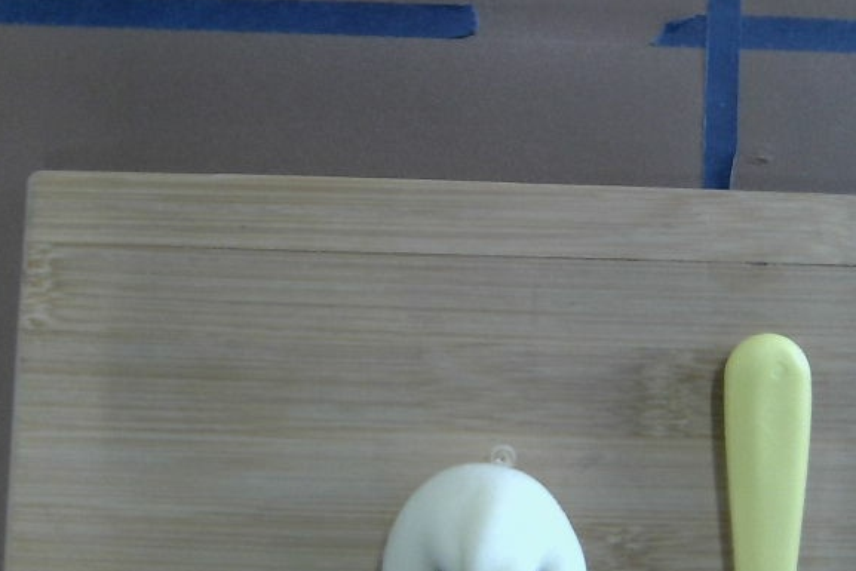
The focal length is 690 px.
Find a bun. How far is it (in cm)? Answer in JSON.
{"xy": [484, 533], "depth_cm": 15.1}
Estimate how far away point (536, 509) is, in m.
0.160
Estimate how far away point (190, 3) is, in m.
0.198
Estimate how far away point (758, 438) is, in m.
0.169
